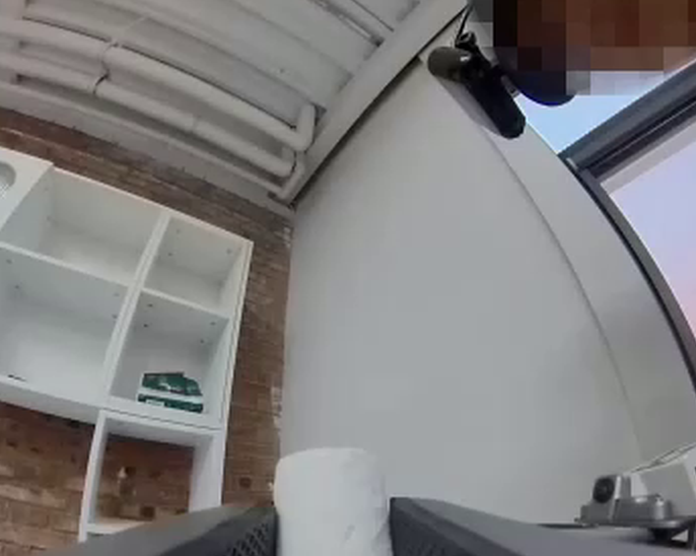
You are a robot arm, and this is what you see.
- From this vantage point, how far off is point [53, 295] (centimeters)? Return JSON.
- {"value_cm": 69.3}
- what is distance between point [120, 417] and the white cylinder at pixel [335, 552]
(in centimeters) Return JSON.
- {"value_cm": 70.5}
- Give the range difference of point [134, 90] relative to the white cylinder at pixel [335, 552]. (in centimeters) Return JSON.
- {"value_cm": 110.7}
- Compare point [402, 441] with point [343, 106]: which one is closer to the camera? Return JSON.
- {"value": "point [402, 441]"}
